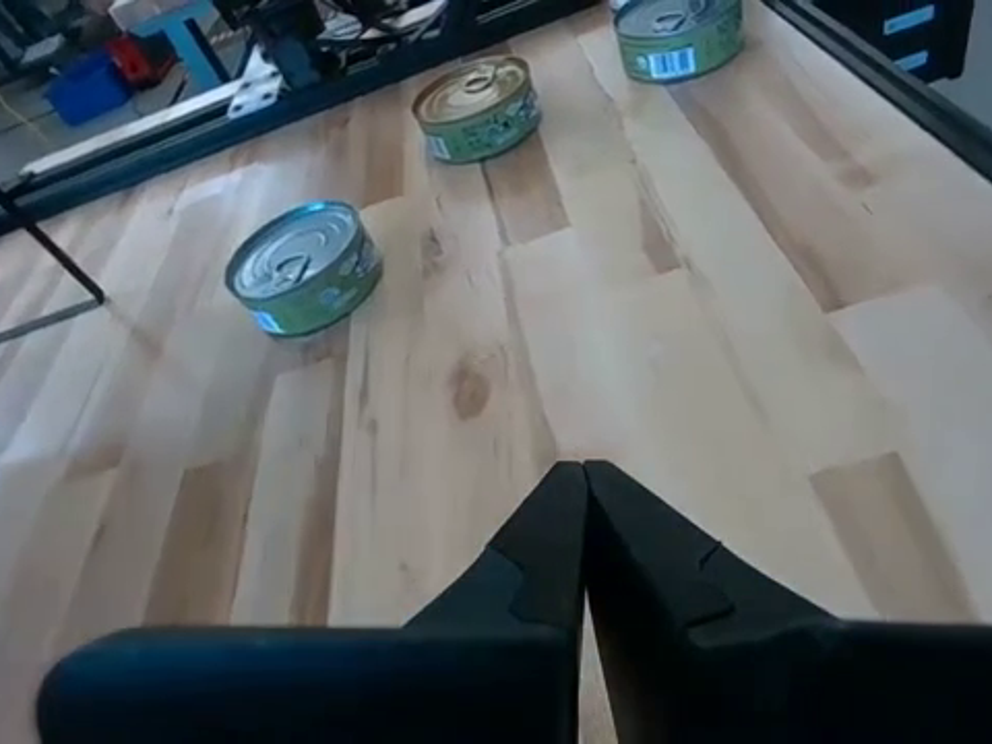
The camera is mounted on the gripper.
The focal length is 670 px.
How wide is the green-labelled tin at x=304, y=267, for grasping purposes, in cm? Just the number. 7.8
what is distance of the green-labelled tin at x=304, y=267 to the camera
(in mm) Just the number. 369
